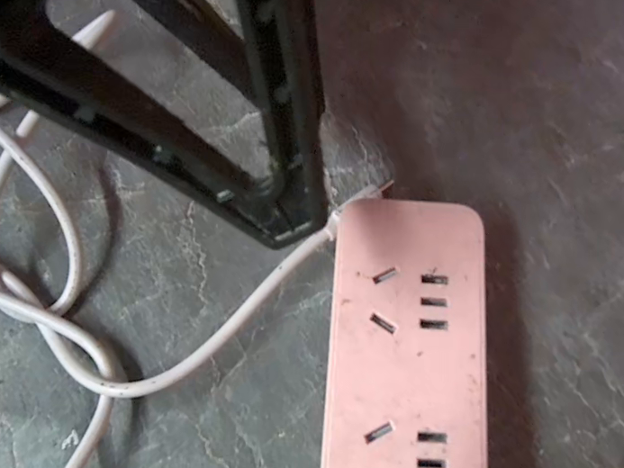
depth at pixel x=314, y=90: 122mm
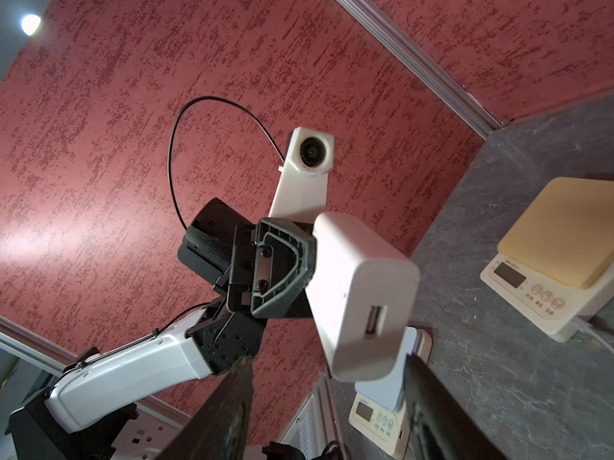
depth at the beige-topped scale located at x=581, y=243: 266mm
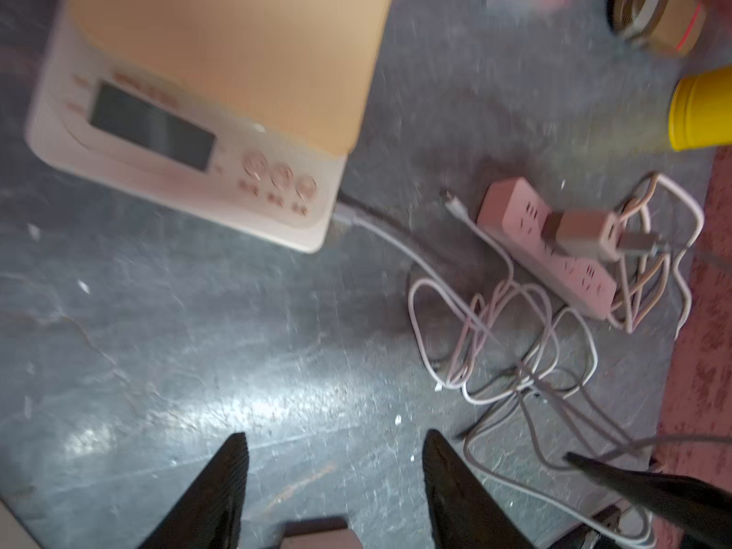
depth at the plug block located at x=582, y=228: 263mm
